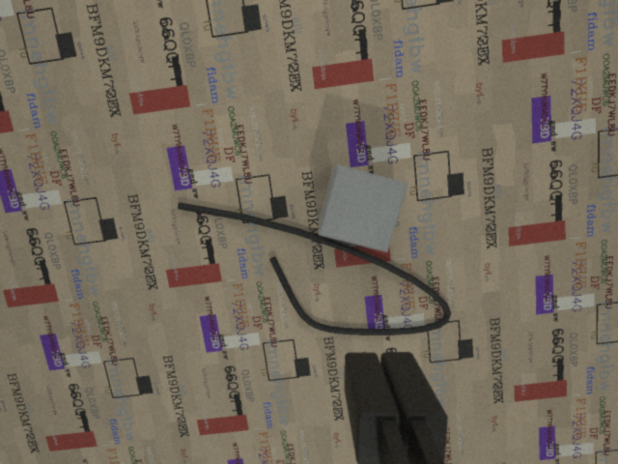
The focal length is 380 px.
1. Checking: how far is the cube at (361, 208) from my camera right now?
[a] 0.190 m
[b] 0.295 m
[b]
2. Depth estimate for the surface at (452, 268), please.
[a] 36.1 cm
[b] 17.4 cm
[a]
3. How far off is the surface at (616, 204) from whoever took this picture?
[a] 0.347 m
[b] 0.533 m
[a]
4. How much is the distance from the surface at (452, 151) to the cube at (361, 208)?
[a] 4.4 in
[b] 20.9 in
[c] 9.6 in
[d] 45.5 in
[a]
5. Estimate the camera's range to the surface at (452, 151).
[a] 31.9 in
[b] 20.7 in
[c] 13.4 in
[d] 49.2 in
[c]
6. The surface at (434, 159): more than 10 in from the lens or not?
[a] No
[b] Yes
[b]
